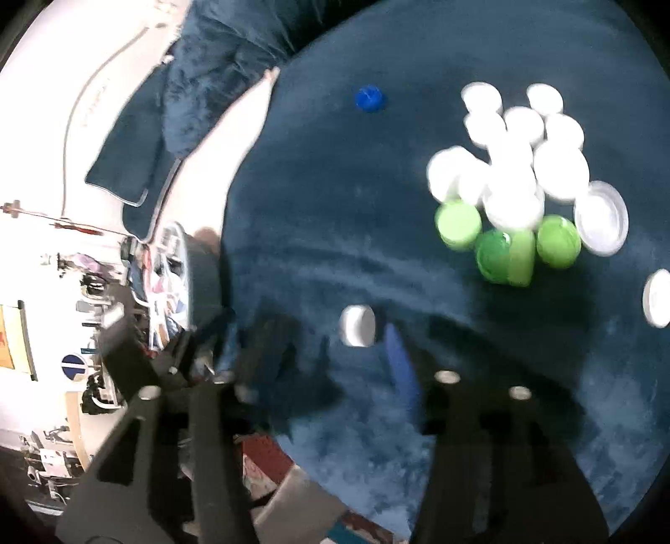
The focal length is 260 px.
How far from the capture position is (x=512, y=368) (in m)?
0.119

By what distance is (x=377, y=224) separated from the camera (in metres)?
0.198

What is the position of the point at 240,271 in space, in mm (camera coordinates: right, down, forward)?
(-124, 6, 336)

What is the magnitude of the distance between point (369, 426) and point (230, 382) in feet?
0.496

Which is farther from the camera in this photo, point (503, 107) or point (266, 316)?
point (266, 316)

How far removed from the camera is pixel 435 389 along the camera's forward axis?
0.236 feet

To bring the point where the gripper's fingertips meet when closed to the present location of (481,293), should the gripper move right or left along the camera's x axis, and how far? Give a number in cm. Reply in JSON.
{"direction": "right", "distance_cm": 9.1}

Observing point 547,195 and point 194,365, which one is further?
point 194,365

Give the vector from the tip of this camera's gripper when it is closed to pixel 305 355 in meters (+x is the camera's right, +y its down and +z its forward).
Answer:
(-0.026, 0.049, 0.109)

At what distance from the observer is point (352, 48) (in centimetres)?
26.5

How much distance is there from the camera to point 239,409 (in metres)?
0.068

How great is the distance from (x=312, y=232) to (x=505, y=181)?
177 millimetres

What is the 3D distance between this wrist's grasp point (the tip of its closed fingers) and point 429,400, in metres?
0.068

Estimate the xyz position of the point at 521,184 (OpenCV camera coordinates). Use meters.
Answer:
(0.110, -0.047, 0.112)

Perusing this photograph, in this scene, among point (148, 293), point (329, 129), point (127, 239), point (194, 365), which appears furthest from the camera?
point (127, 239)

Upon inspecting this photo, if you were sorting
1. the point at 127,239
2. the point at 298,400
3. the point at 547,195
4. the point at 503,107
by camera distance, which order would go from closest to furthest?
1. the point at 547,195
2. the point at 503,107
3. the point at 298,400
4. the point at 127,239

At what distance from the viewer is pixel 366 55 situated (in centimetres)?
24.7

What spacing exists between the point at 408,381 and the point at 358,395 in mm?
129

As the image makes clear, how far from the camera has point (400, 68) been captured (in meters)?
0.210

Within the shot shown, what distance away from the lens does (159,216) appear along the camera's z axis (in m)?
0.673

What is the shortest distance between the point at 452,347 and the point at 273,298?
7.64 inches

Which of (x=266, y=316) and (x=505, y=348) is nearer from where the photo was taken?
(x=505, y=348)

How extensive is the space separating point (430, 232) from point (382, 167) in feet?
0.248

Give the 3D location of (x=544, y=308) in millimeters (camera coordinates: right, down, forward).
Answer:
(123, 24, 109)

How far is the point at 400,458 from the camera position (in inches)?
6.08

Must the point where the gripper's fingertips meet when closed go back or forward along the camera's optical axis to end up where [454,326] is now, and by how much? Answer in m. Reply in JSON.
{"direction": "forward", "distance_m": 0.022}
